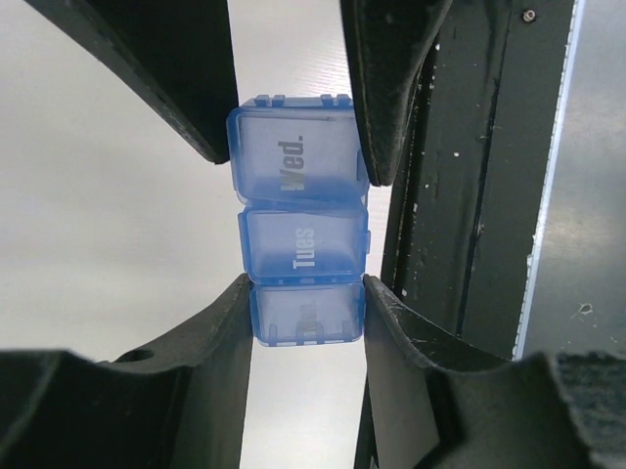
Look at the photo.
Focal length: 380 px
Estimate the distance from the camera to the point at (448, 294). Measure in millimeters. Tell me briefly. It's about 349 millimeters away.
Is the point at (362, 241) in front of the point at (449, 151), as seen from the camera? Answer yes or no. yes
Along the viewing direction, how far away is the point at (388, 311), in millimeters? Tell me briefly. It's roughly 104 millimeters from the lens.
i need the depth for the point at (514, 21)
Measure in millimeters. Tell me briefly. It's about 323 millimeters away.
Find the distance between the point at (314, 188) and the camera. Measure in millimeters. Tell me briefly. Estimated at 122 millimeters.
